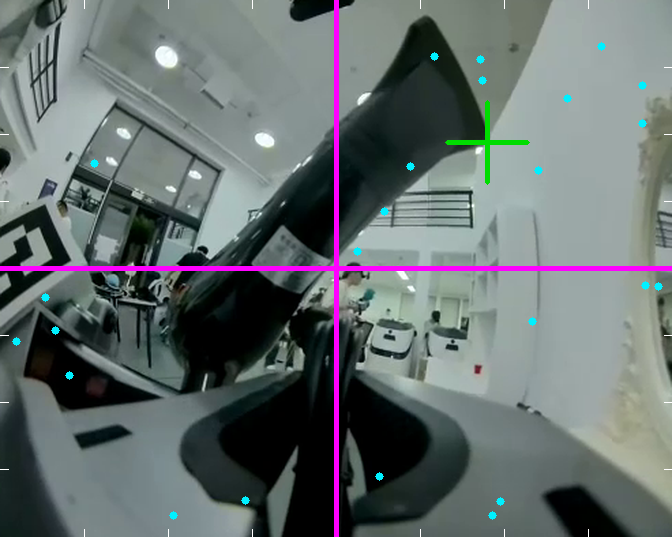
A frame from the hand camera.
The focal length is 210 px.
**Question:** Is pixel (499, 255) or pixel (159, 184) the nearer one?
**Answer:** pixel (499, 255)

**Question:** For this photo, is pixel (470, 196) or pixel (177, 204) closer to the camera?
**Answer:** pixel (470, 196)

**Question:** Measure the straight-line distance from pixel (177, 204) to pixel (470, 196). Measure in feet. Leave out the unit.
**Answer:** 22.2

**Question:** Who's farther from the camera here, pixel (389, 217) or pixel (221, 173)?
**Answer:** pixel (221, 173)

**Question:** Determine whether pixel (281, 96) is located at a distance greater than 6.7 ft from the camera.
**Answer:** yes

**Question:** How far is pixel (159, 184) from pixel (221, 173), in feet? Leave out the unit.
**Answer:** 5.7

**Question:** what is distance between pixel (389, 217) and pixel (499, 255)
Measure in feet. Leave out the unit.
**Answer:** 9.7

